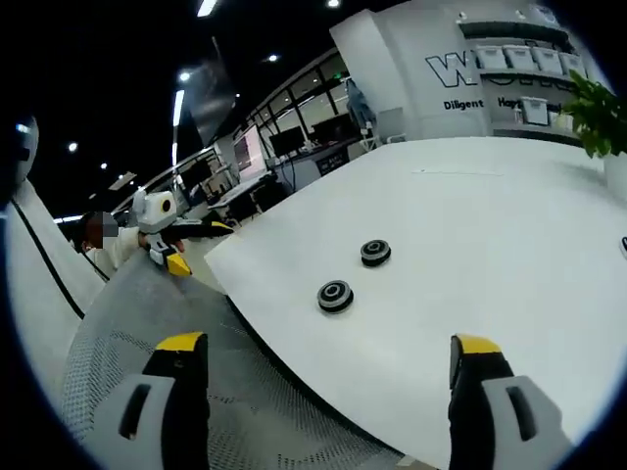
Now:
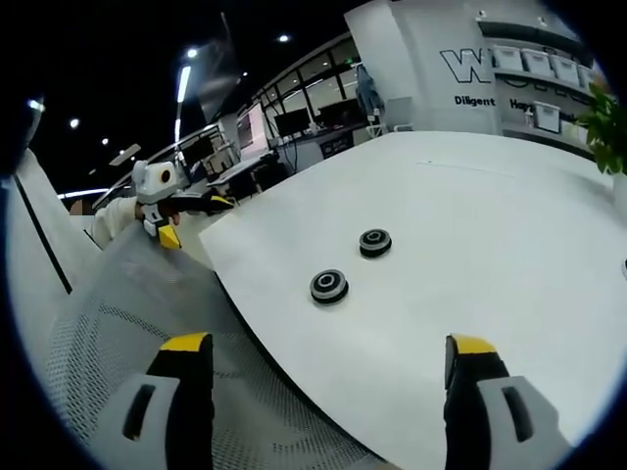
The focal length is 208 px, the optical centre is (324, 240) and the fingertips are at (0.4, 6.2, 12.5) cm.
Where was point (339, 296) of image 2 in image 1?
[344, 304]
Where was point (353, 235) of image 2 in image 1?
[354, 247]
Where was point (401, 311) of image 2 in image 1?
[404, 315]
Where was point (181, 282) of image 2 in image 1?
[193, 307]
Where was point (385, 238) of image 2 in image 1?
[384, 247]
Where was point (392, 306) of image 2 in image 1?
[395, 311]
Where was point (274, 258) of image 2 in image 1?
[280, 275]
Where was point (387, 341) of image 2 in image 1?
[393, 343]
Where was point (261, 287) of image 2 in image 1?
[269, 302]
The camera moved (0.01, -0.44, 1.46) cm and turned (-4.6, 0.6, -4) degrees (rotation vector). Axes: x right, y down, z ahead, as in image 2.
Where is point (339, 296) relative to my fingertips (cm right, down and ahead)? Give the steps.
In image 1: (344, 304)
Lens distortion: small
With the camera's turn undone = (344, 304) rotated by (4.6, -0.6, 4) degrees = (338, 287)
Shift in y = 287 - 296 = -9 px, too small to triangulate
Depth by eye ~ 22.2 cm
Right of the camera ~ 1.7 cm
Down from the camera ~ 6.2 cm
From the fingertips = (right, down, depth) - fingertips = (1.7, 6.2, 22.2) - (0.4, 6.2, 12.5) = (1.3, 0.0, 9.7) cm
Is that point where the fingertips would close? no
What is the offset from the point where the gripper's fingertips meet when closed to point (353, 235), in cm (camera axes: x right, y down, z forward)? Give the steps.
In image 1: (354, 247)
Lens distortion: small
With the camera's turn undone = (354, 247) rotated by (4.6, -0.6, 4) degrees = (352, 232)
Shift in y = 232 - 235 = -3 px, too small to triangulate
Depth by eye ~ 32.7 cm
Right of the camera = (x - centre x) * depth / focal length = (353 - 324) * 32.7 / 208 = 4.6 cm
Down from the camera = (y - centre y) * depth / focal length = (235 - 240) * 32.7 / 208 = -0.8 cm
From the fingertips = (right, down, depth) - fingertips = (4.6, -0.8, 32.7) - (0.4, 6.2, 12.5) = (4.2, -7.0, 20.2) cm
Is that point where the fingertips would close? no
